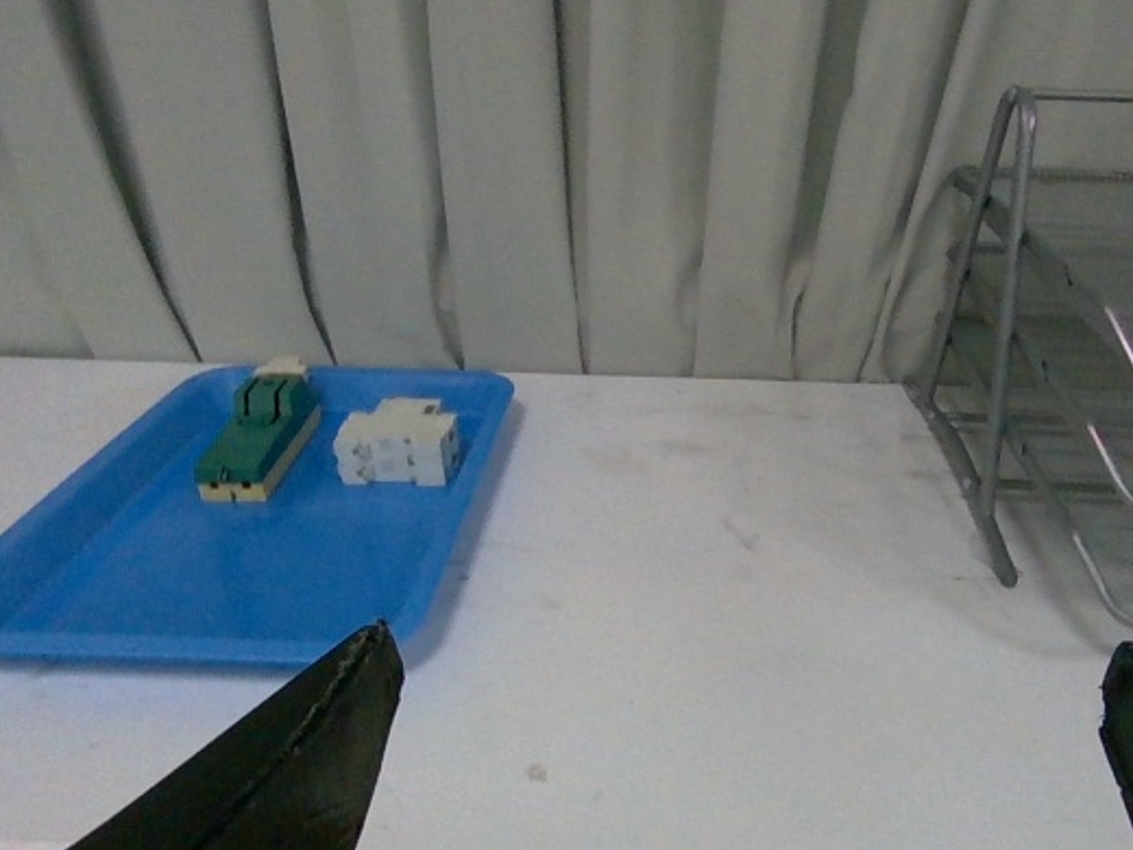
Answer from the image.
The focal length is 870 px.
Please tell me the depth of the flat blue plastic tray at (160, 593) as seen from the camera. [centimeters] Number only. 50.9
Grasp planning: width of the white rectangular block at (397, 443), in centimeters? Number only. 8.5
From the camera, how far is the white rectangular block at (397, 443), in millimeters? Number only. 596
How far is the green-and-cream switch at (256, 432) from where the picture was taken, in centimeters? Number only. 61.2
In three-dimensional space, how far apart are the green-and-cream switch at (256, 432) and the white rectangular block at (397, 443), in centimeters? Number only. 10.7
